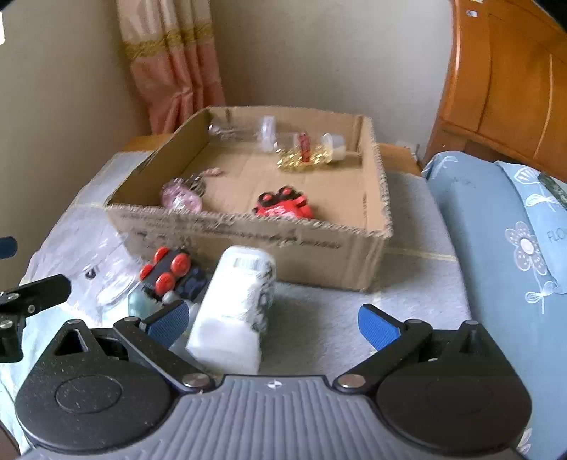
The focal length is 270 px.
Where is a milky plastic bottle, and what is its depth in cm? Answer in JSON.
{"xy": [229, 326], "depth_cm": 15.4}
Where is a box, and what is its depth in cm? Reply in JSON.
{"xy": [333, 251], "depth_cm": 19.6}
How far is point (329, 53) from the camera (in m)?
0.688
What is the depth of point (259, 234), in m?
0.198
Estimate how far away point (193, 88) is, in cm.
63.3
